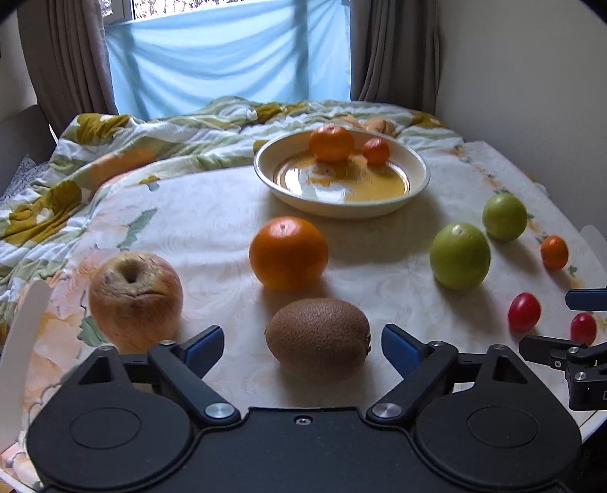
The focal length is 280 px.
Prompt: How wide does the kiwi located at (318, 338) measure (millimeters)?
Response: Maybe 60 mm.

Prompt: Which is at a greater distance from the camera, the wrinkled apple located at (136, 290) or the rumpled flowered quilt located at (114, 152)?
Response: Looks like the rumpled flowered quilt.

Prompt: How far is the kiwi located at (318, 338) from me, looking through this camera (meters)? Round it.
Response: About 0.15 m.

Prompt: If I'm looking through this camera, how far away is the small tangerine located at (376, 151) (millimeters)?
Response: That's 321 mm.

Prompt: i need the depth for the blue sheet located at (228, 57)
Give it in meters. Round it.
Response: Its depth is about 1.12 m.

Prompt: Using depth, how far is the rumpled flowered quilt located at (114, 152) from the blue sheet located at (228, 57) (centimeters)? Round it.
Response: 84 cm or so.

